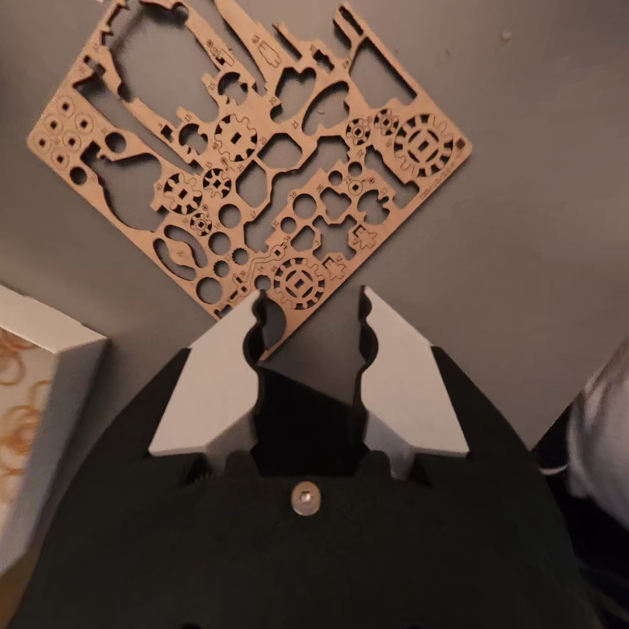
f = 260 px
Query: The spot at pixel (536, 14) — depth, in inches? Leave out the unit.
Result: 5.1
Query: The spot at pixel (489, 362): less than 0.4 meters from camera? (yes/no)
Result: yes
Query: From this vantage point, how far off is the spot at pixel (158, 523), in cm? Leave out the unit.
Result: 4.7
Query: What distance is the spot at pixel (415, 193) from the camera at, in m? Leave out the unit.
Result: 0.146
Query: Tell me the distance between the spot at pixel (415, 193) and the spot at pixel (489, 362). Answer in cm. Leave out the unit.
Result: 10.8
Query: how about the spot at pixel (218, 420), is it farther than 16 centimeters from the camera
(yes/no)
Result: no
